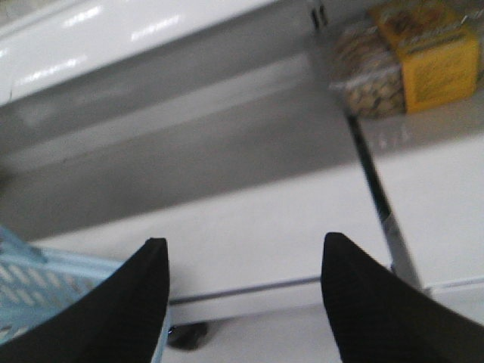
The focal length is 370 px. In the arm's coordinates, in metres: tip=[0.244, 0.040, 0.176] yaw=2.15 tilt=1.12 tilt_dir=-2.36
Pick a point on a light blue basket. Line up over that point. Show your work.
Light blue basket: pixel (44, 280)
Where the gripper would land: below the picture
Error right in the picture ≈ -0.264 m
Error up in the picture ≈ 0.101 m
Picture right, in the arm's axes = (cos(yaw), sin(yaw)) = (cos(2.15), sin(2.15)) = (-0.547, 0.837)
Picture up, in the arm's axes = (-sin(yaw), cos(yaw)) = (-0.837, -0.547)
Move = error right * picture right + error up * picture up = -0.264 * (-0.547, 0.837) + 0.101 * (-0.837, -0.547) = (0.060, -0.276) m
New position = tip + move = (0.244, 0.040) + (0.060, -0.276) = (0.304, -0.236) m
Distance to move = sqrt(0.060^2 + (-0.276)^2) = 0.282 m
Lined up before moving (within 0.02 m)? 0.282 >= 0.02, so no
